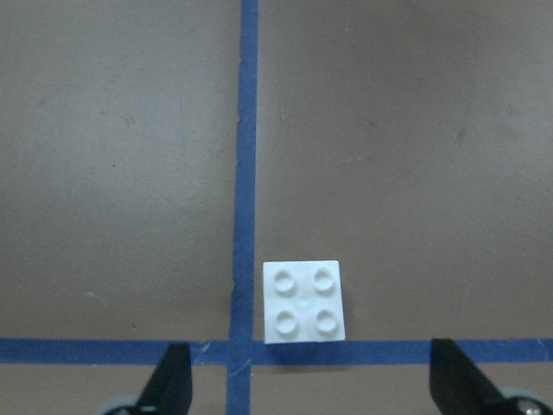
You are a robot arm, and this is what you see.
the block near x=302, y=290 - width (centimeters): 3.1
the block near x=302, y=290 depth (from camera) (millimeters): 163
